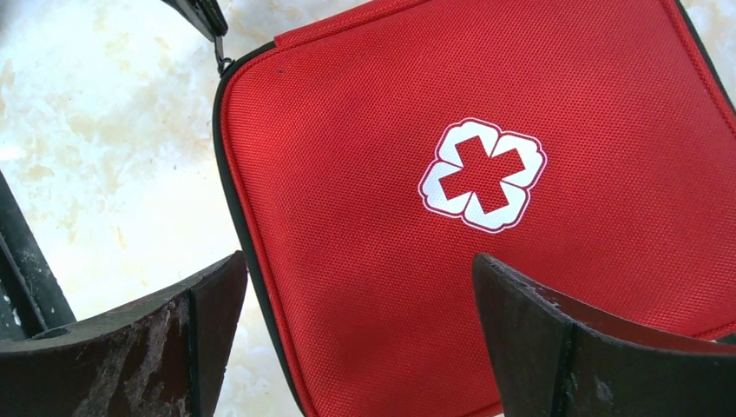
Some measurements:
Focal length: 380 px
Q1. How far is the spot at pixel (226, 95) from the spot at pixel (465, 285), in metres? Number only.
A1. 0.166

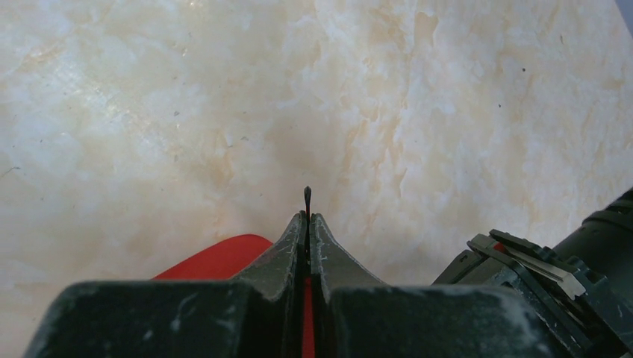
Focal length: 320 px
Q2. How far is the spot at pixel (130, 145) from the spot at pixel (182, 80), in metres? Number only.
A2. 0.052

